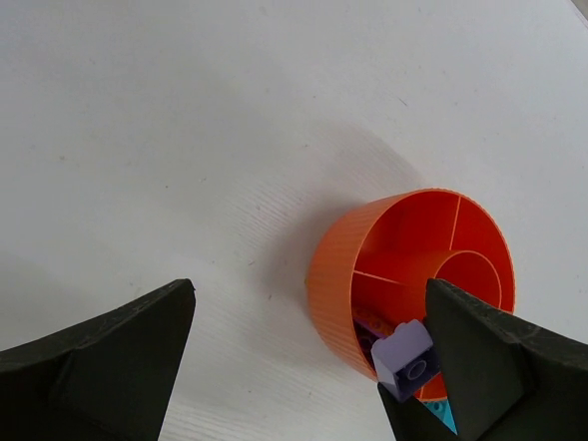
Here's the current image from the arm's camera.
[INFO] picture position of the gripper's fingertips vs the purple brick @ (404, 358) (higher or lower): higher
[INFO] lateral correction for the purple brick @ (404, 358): right
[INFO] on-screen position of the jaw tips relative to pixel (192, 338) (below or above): above
